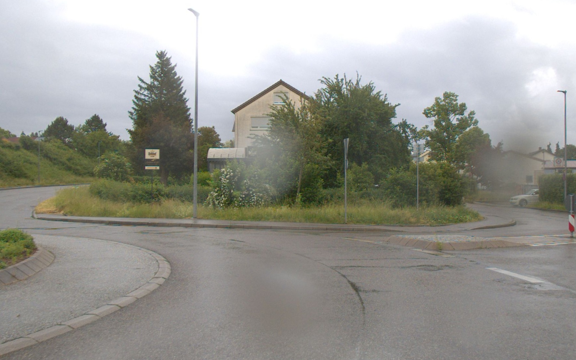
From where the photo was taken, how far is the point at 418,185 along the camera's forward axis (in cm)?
2665

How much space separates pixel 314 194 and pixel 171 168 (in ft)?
106

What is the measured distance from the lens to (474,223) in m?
24.4

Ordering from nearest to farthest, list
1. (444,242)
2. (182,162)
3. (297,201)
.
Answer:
(444,242) < (297,201) < (182,162)

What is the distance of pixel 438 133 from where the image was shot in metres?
78.3

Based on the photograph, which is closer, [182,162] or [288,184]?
[288,184]

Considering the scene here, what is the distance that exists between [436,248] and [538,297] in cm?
589

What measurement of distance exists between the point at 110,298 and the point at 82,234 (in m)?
9.54

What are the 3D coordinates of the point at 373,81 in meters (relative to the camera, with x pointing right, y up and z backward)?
(5.70, 6.26, -37.26)

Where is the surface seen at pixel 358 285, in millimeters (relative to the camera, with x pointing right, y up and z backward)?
(1012, -1449, -8101)

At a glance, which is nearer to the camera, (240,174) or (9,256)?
(9,256)

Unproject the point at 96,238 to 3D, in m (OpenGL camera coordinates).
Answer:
(-4.68, -1.36, -13.85)

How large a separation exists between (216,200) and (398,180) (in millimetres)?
9479

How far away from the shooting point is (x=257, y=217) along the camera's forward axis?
73.3ft

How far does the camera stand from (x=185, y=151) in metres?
55.0

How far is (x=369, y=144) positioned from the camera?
115 feet

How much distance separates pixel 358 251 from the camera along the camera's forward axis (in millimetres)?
12153

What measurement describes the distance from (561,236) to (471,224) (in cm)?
627

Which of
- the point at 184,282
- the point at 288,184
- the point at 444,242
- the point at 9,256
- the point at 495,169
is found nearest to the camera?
the point at 184,282

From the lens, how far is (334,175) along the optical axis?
115 feet

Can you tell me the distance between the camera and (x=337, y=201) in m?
26.0

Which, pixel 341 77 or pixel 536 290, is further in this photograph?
pixel 341 77

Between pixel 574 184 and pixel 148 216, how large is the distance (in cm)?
3071
